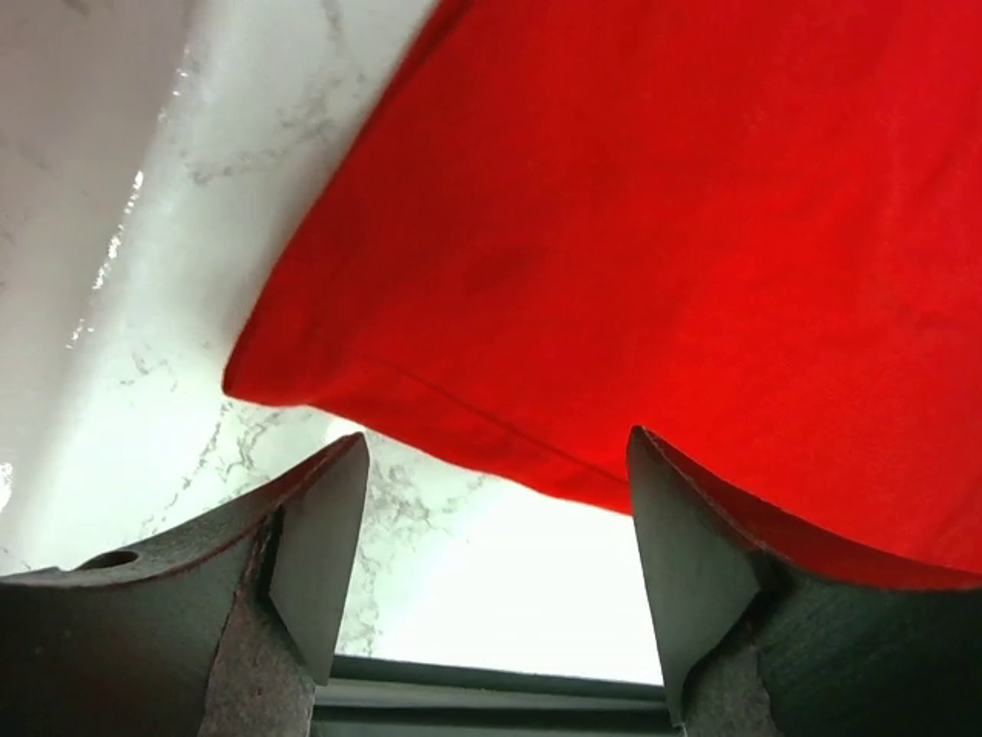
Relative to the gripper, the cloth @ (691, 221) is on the right.
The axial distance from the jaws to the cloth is 8 cm.
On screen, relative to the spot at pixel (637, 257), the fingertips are lower.
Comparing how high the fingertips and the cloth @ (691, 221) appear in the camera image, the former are lower.
